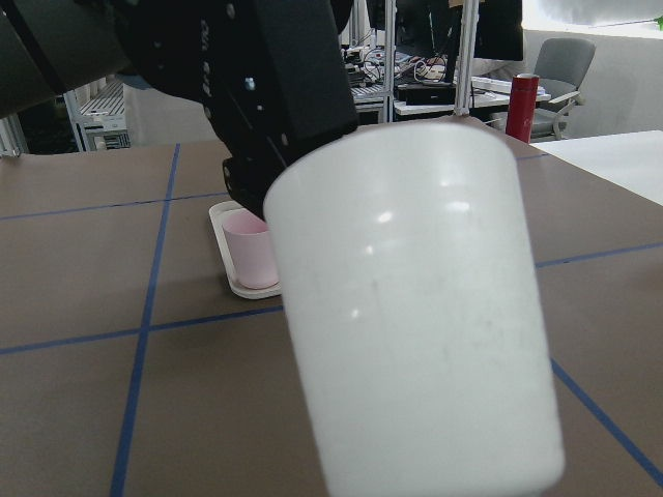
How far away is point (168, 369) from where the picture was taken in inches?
18.93

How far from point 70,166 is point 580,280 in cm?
105.3

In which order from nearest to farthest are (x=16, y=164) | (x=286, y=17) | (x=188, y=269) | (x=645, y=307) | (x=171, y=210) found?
(x=286, y=17) → (x=645, y=307) → (x=188, y=269) → (x=171, y=210) → (x=16, y=164)

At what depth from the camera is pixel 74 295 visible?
0.609 m

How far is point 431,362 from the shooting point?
0.370 feet

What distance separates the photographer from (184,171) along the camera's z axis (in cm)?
102.8

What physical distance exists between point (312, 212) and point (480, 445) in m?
0.069

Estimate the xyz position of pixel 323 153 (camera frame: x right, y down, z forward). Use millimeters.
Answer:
(-2, -24, 122)

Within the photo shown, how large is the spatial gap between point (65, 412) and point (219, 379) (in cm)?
13.8

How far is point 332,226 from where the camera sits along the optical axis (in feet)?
0.394

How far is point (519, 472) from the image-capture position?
0.112 metres

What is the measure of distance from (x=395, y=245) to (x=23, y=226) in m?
0.873

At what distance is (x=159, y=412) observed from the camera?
43.0 centimetres

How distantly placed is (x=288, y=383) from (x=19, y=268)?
46.7cm

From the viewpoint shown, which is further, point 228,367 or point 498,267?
point 228,367

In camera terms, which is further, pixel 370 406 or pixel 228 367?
pixel 228 367

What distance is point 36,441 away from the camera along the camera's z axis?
1.332 ft

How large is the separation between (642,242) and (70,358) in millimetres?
740

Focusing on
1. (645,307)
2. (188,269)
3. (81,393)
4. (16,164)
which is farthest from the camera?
(16,164)

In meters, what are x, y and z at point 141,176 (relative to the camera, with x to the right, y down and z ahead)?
(-0.404, -0.149, 1.010)

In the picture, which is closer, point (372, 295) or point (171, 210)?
point (372, 295)

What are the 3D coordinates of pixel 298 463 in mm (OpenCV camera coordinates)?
(-27, 171, 379)

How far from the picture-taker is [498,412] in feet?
0.374
